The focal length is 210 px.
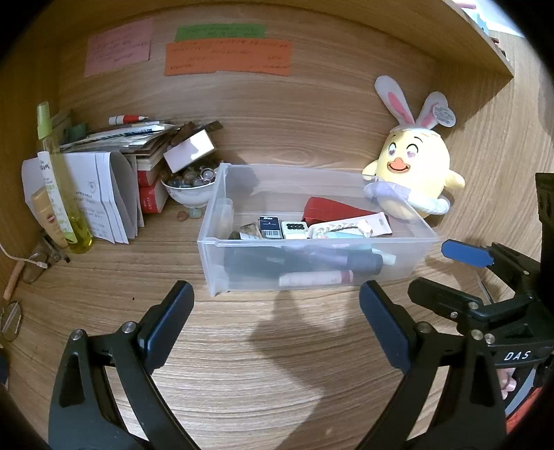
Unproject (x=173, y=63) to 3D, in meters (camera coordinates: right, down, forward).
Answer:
(-0.167, -0.261, 0.242)

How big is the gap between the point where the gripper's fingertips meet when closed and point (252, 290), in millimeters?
94

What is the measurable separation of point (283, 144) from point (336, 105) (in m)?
0.13

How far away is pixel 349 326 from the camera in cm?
18.8

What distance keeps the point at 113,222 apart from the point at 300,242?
237 millimetres

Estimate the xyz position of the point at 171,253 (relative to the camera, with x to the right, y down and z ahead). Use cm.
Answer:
(-13.3, 3.7, 24.4)

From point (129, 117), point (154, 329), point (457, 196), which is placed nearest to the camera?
point (154, 329)

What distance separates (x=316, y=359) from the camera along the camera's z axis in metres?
0.16

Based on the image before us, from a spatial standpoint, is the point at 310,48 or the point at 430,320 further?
the point at 310,48

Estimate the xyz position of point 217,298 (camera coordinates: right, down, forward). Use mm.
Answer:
(-61, 76, 204)

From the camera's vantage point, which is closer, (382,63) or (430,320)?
(430,320)

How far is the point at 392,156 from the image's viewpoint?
12.76 inches

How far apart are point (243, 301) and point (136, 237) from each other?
184 mm

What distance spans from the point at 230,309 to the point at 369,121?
0.41 m

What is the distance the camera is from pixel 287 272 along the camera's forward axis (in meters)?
0.20

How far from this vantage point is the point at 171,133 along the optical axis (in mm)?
287

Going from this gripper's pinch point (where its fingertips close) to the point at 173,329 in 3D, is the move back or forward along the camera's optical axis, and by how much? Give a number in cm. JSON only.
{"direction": "back", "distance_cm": 5.1}

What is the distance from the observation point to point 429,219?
0.36 meters

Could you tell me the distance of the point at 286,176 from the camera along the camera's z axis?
303 mm

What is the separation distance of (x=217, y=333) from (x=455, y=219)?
43.8 cm

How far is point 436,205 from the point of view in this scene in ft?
0.87

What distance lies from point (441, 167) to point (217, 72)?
39.9cm

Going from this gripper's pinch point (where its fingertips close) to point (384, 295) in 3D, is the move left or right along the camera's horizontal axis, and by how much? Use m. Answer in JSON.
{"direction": "right", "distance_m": 0.053}

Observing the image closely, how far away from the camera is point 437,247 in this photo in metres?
0.30

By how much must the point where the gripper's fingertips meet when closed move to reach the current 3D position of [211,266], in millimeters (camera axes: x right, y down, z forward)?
(-56, 2, 46)

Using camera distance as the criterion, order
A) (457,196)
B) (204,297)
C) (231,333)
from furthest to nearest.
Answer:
(457,196) > (204,297) > (231,333)
